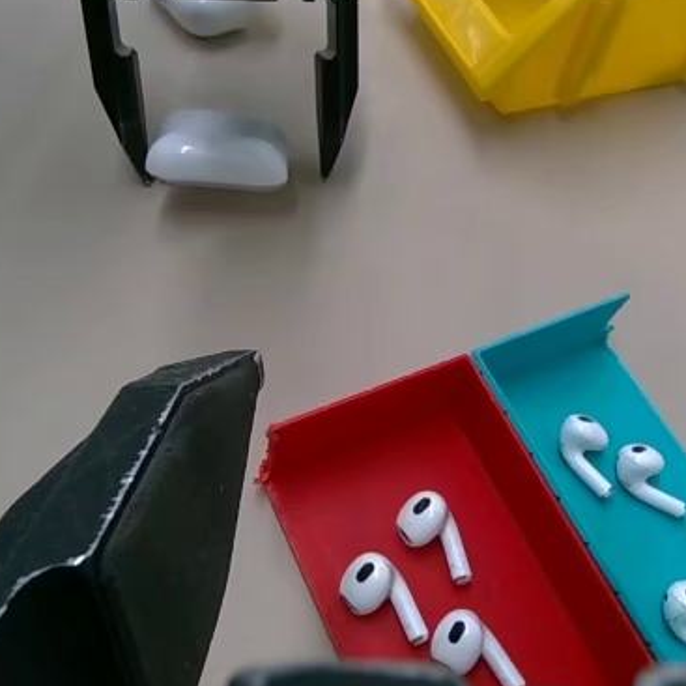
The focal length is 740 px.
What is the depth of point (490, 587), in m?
0.233
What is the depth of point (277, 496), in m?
0.237
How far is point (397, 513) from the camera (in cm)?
24.1
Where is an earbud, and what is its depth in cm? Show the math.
Location: (369, 584)
Opposite edges: (345, 572), (419, 611)
Size in pixels = sqrt((419 - 345)**2 + (611 - 572)**2) = 84 px
Actual size ~ 2.5 cm
Depth = focal length * actual size / size in pixels = 740 * 2.5 / 84 = 22.0 cm
